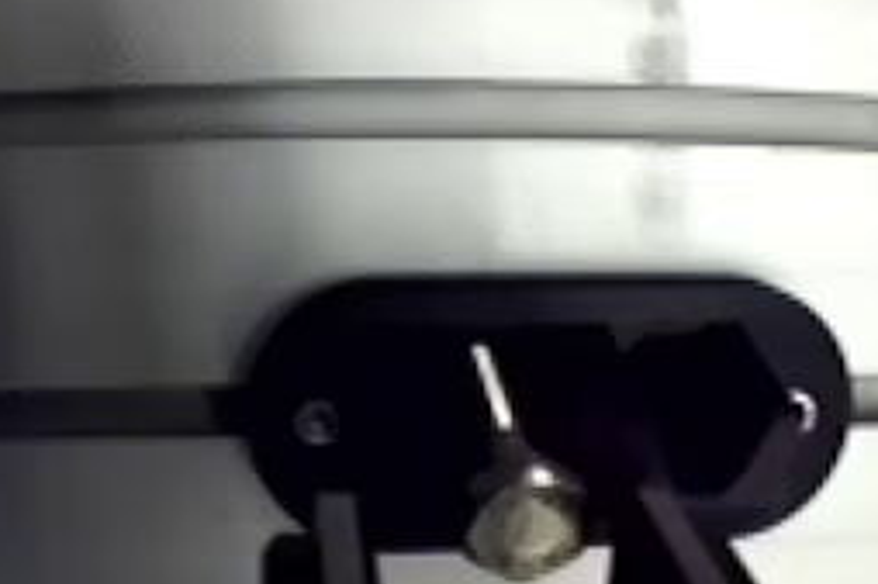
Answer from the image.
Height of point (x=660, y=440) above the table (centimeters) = 1.7
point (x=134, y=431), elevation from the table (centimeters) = 0.0
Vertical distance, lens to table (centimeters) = 21.7
